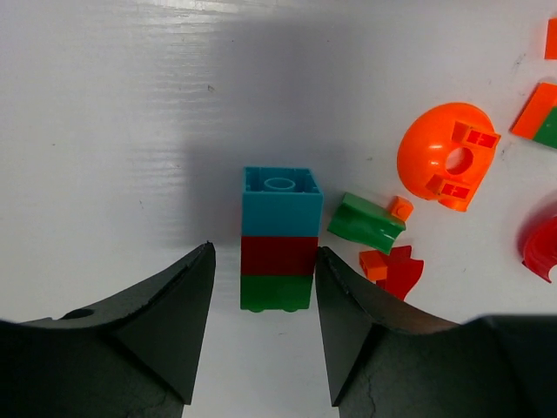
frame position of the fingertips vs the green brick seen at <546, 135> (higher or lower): lower
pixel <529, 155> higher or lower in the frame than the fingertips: higher
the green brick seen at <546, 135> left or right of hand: right
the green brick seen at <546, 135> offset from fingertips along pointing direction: 4 cm
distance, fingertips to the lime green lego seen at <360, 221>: 5 cm
